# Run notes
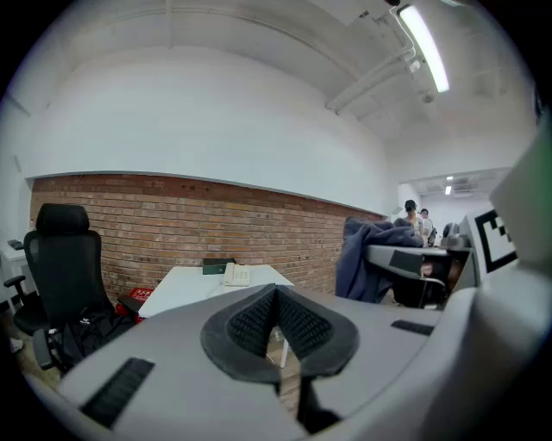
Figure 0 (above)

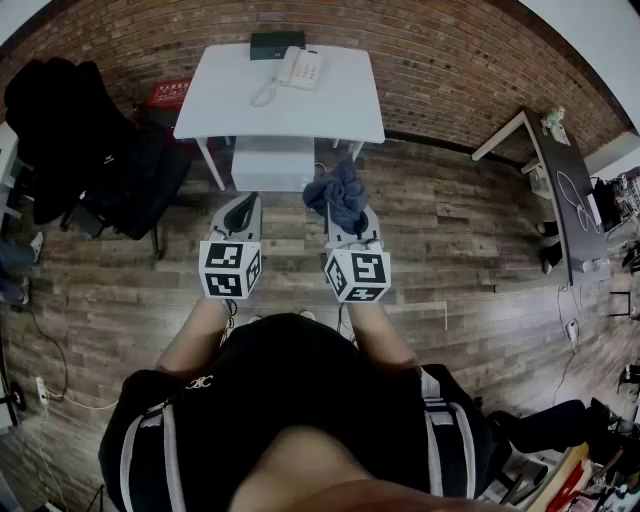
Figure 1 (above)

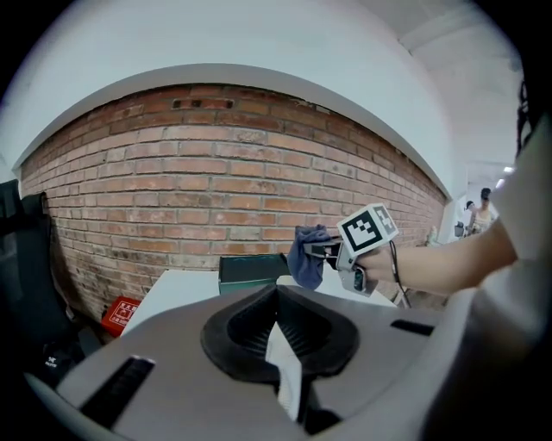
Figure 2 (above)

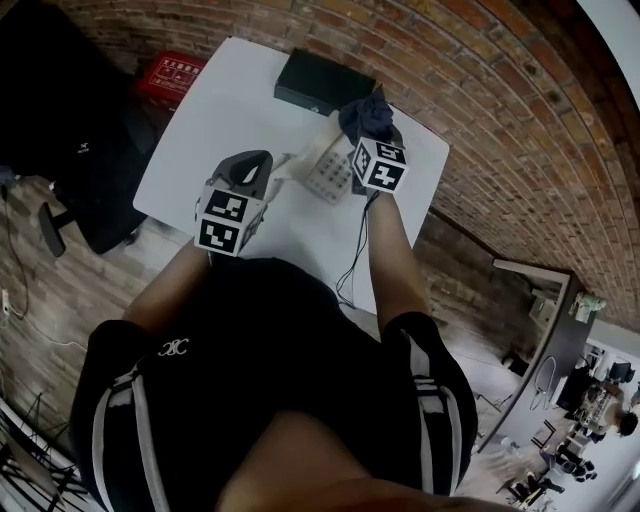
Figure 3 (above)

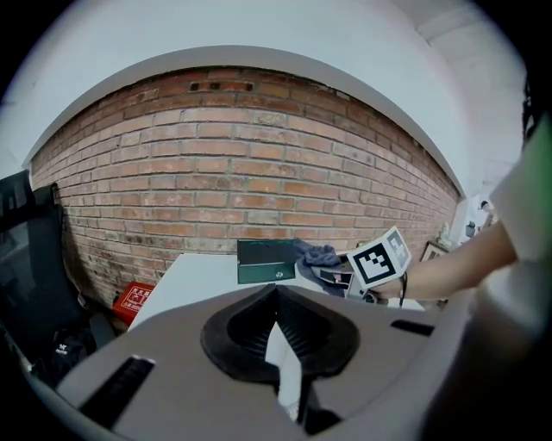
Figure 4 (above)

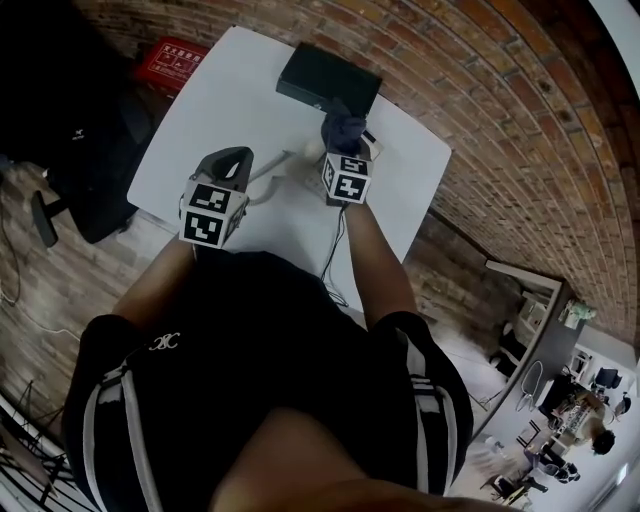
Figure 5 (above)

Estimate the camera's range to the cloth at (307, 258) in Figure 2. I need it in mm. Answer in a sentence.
The z-distance from the camera to the cloth at (307, 258) in Figure 2 is 312 mm.
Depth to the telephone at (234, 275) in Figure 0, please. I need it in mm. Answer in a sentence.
From the lens, the telephone at (234, 275) in Figure 0 is about 770 mm away.
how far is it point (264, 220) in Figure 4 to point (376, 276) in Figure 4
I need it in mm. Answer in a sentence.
The 3D distance between point (264, 220) in Figure 4 and point (376, 276) in Figure 4 comes to 388 mm.
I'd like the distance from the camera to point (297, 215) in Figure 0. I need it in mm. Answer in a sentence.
Relative to the camera, point (297, 215) in Figure 0 sits at a depth of 1343 mm.
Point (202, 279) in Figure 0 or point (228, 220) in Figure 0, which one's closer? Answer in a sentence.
Comparing point (228, 220) in Figure 0 with point (202, 279) in Figure 0, the nearer to the camera is point (202, 279) in Figure 0.
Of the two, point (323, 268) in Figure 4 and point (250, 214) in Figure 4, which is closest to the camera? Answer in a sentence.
Of the two, point (323, 268) in Figure 4 and point (250, 214) in Figure 4, the one nearest the camera is point (323, 268) in Figure 4.
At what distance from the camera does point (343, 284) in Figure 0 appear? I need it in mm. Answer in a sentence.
The image puts point (343, 284) in Figure 0 at a depth of 151 mm.
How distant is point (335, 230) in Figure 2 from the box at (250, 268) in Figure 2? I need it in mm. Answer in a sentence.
Measured point to point, the box at (250, 268) in Figure 2 and point (335, 230) in Figure 2 are 413 mm apart.
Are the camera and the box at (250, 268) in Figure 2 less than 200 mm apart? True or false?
false
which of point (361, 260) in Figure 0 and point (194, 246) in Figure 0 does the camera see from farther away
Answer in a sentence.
Comparing how far point (361, 260) in Figure 0 and point (194, 246) in Figure 0 are from the camera, the farther is point (194, 246) in Figure 0.
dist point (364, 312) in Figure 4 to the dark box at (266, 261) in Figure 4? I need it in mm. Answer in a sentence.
The dark box at (266, 261) in Figure 4 lies at a distance from point (364, 312) in Figure 4 of about 333 mm.
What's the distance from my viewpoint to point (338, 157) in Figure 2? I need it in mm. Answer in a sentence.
Point (338, 157) in Figure 2 is at a depth of 503 mm.
